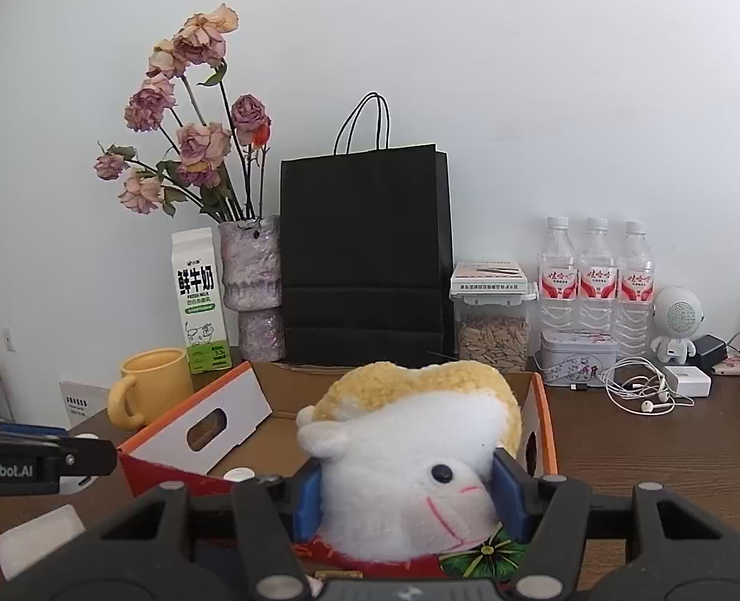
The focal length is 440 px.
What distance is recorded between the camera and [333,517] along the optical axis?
0.375ft

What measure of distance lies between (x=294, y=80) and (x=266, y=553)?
82.0cm

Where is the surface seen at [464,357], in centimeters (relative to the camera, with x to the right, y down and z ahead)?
(13.3, 8.0, 61.0)

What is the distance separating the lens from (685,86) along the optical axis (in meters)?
0.52

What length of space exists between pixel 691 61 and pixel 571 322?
1.681ft

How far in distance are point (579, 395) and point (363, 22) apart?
703mm

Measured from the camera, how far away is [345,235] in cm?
64.3

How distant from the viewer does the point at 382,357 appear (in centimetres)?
65.0

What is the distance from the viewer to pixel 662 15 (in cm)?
50.8

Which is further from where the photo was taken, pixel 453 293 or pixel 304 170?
pixel 304 170

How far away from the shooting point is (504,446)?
4.91 inches

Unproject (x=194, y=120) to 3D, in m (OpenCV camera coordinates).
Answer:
(-0.364, -0.379, 0.809)

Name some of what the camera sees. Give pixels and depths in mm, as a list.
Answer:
- plush toy (411, 460): 118 mm

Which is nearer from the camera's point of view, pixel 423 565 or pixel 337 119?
pixel 423 565

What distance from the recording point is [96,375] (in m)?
1.08

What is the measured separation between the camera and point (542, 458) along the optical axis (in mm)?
274

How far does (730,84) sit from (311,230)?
75.5 cm

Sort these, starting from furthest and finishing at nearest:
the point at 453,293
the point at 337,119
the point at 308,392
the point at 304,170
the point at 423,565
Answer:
the point at 337,119, the point at 304,170, the point at 453,293, the point at 308,392, the point at 423,565
